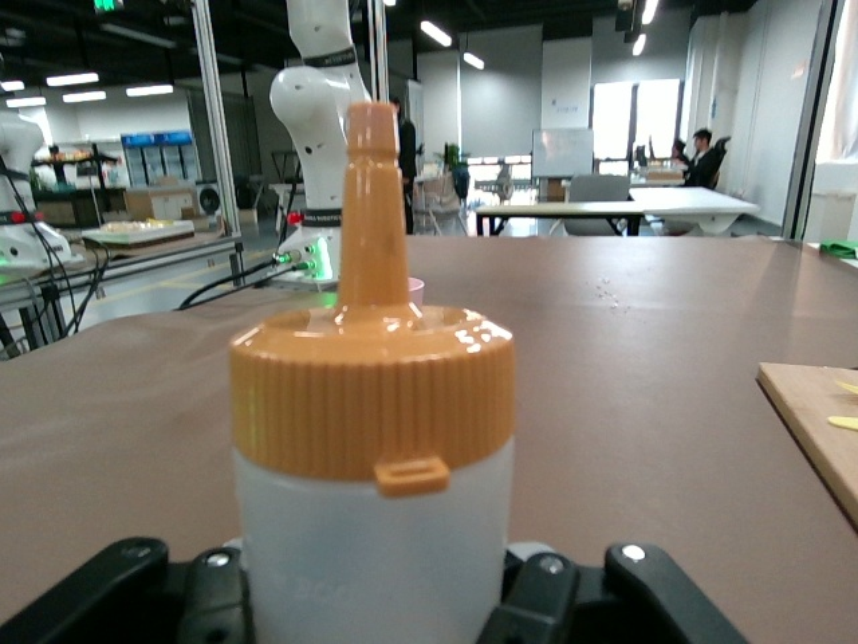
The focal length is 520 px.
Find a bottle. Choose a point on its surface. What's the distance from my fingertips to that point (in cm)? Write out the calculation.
Where the fingertips would meet: at (398, 513), depth ≈ 16.4 cm
Bottle: at (373, 401), depth ≈ 6.6 cm
Forward = object depth - fingertip depth = 6.6 - 16.4 = -9.8 cm
Right of the fingertips ≈ 0.3 cm
Down from the fingertips ≈ -5.0 cm
Distance = √(forward² + right² + down²) = √((-9.8)² + 0.3² + (-5.0)²) = 11.0 cm
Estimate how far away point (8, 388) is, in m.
0.572
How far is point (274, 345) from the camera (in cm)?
7.2
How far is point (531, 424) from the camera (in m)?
0.467
